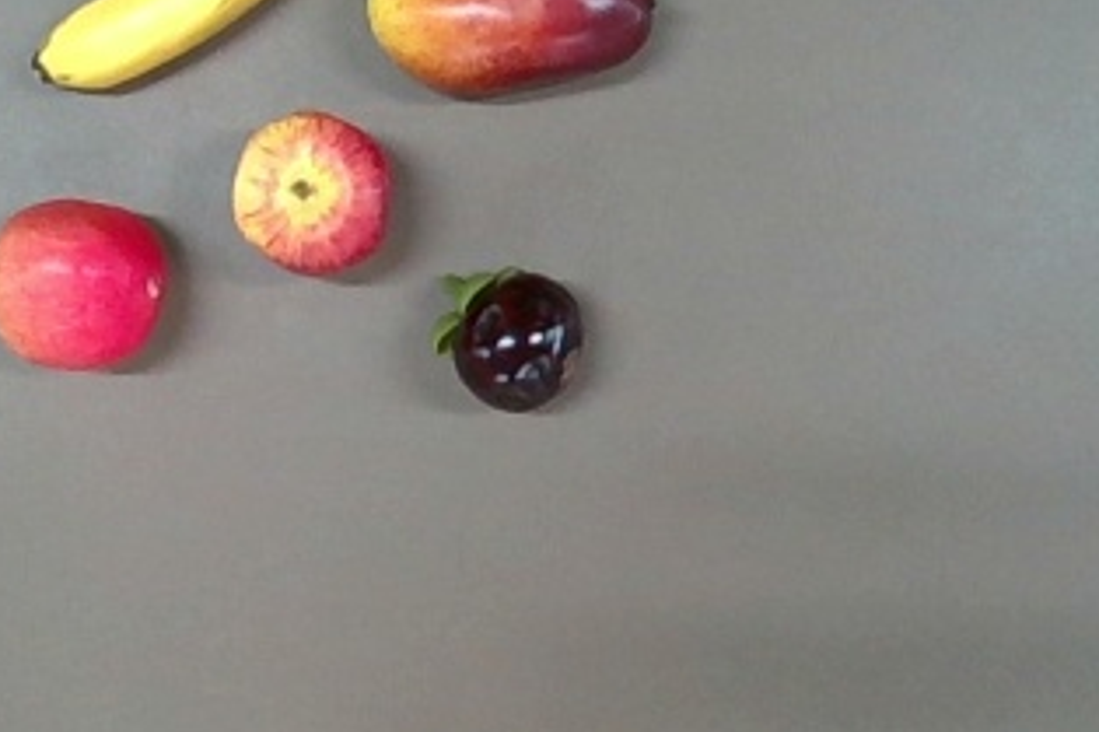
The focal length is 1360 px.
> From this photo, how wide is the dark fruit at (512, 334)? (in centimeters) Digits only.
6.8
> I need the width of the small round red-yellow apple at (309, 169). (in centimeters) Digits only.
6.5
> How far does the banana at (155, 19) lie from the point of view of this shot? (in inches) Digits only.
23.4
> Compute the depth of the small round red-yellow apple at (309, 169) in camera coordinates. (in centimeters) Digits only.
57.2
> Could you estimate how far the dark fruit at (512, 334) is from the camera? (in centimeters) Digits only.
58.5
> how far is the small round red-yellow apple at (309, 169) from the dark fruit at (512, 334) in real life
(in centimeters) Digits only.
11.1
